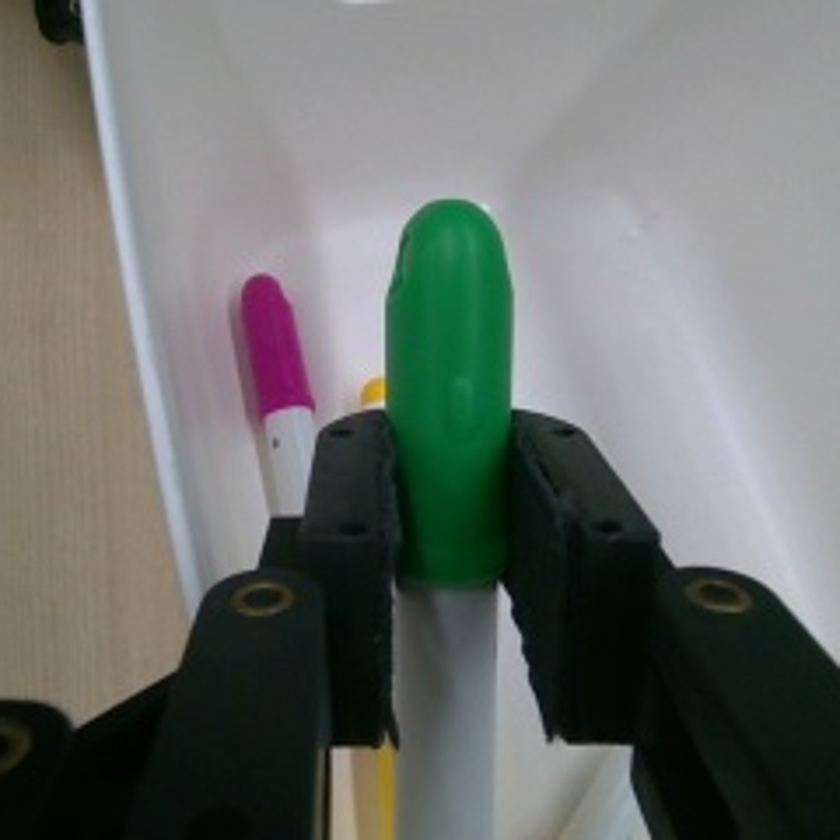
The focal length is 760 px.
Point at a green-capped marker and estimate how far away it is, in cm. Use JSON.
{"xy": [449, 306], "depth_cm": 9.6}
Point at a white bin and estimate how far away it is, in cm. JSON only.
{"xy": [799, 187], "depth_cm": 21.6}
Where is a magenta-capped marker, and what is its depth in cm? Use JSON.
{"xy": [278, 372], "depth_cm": 22.2}
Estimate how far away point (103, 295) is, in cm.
24.6
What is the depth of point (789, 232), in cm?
22.3
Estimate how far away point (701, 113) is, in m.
0.230
